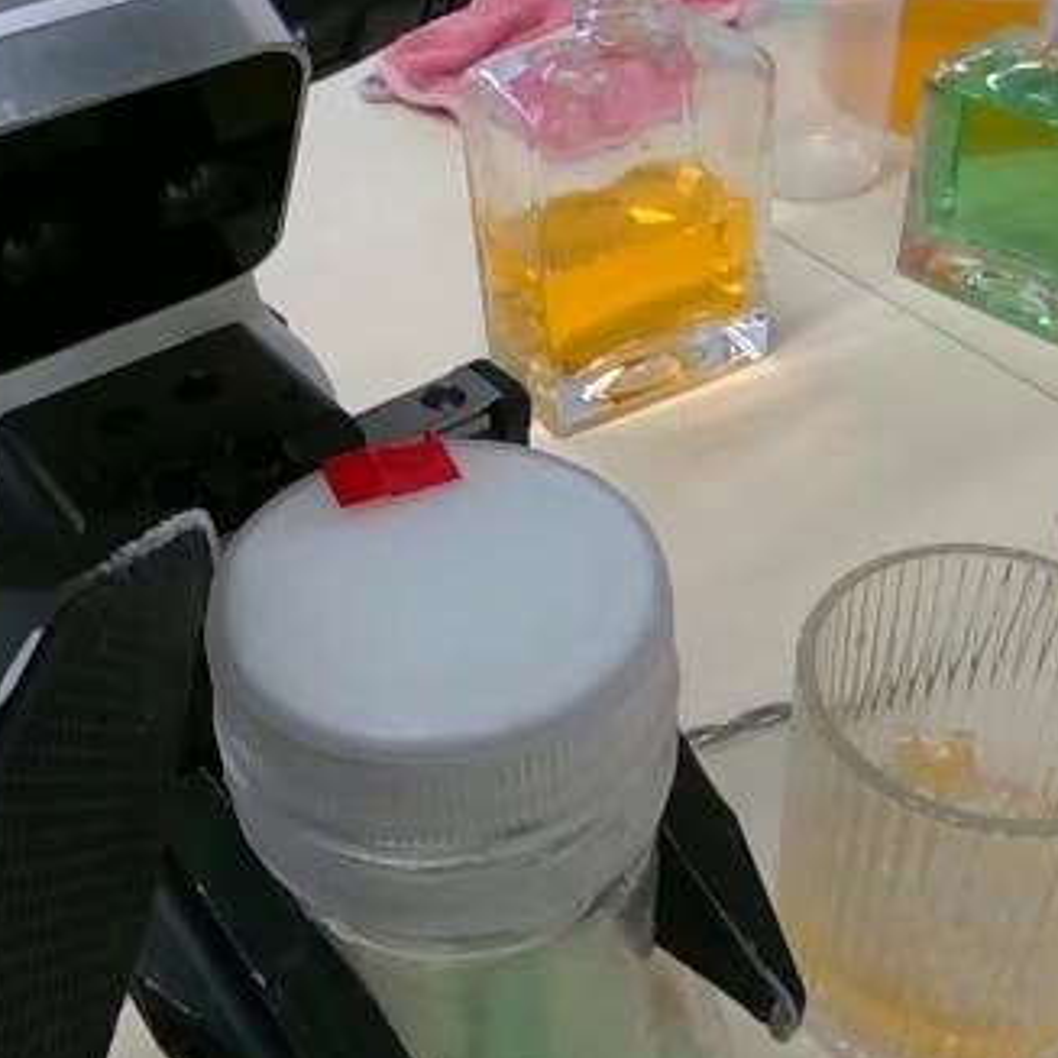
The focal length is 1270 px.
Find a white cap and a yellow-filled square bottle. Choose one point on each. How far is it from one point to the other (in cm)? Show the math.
White cap: pixel (444, 664), depth ≈ 10.3 cm
Yellow-filled square bottle: pixel (619, 134), depth ≈ 40.1 cm
Difference in the image plane ≈ 12.3 cm
Depth difference = 40.1 - 10.3 = 29.8 cm
Distance = sqrt(difference in the image plane^2 + depth difference^2) = sqrt(12.3^2 + 29.8^2) = 32.2 cm
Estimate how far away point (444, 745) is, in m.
0.097
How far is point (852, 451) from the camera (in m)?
0.426
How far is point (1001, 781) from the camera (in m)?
0.247
